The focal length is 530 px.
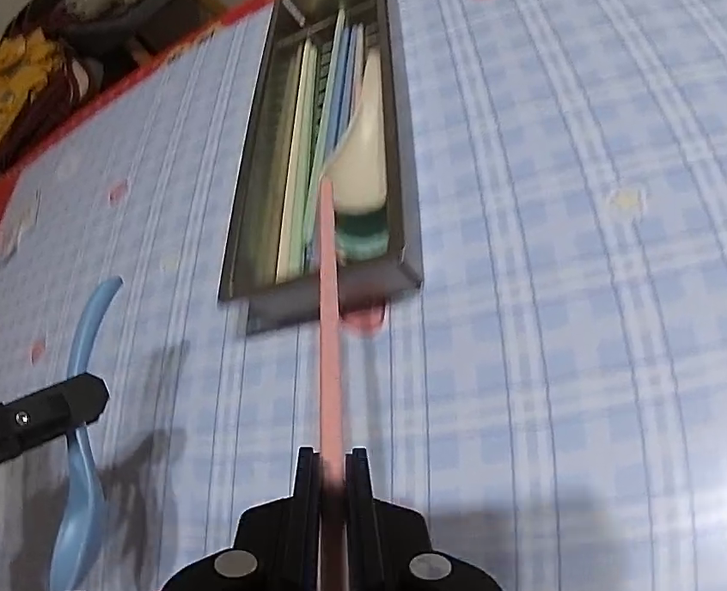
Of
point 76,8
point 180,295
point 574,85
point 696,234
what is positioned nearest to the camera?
point 696,234

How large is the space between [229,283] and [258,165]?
3.28 inches

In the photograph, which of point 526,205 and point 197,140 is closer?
point 526,205

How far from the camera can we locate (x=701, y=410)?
165mm

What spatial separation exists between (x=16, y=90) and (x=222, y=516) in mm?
964

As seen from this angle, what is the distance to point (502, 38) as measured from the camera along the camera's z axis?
29.9 centimetres

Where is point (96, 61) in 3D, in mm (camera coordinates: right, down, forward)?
(-549, -503, 932)

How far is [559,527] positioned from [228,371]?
0.624 feet

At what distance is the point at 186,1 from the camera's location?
3.605ft

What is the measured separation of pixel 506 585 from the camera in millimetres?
171

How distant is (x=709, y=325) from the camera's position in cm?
17.7

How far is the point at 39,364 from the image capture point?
1.301 ft

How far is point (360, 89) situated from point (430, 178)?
0.087 m

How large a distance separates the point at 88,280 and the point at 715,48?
0.482 meters

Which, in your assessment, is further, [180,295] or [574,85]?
[180,295]

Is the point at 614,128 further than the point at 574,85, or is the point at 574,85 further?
the point at 574,85

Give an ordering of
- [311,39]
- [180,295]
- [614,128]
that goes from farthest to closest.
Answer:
1. [311,39]
2. [180,295]
3. [614,128]

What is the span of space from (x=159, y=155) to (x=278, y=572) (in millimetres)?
434

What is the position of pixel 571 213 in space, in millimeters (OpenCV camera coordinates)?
(95, -38, 227)

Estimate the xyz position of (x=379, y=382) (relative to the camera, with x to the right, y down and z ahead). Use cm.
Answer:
(0.7, 3.9, 23.7)

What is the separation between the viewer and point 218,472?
25.6 cm

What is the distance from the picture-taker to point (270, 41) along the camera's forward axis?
35.1 cm

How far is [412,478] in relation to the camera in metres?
0.210
